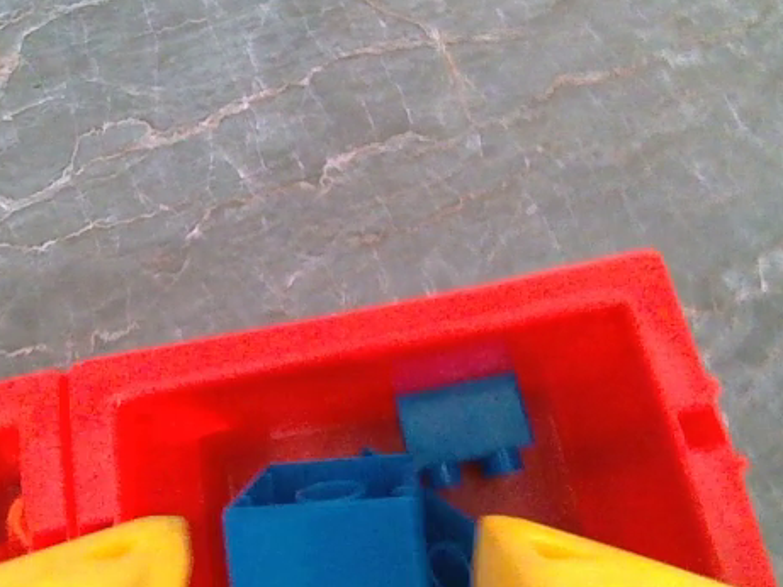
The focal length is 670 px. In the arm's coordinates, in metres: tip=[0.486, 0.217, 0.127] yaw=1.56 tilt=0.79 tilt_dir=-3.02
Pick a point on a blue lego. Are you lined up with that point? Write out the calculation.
Blue lego: at (473, 419)
Going straight down, the gripper lands at: (383, 538)
Gap right in the image ≈ 0.025 m
Gap up in the image ≈ 0.028 m
Image right, in the arm's axes = (cos(yaw), sin(yaw)) = (cos(1.56), sin(1.56)) = (0.011, 1.000)
Image up, in the arm's axes = (-sin(yaw), cos(yaw)) = (-1.000, 0.011)
Move = gap right × image right + gap up × image up = 0.025 × (0.011, 1.000) + 0.028 × (-1.000, 0.011) = (-0.028, 0.025) m
New position = tip + move = (0.486, 0.217) + (-0.028, 0.025) = (0.458, 0.242) m
Distance to move = √((-0.028)² + 0.025²) = 0.038 m
Lined up (within 0.02 m)? 0.038 ≥ 0.02, so no
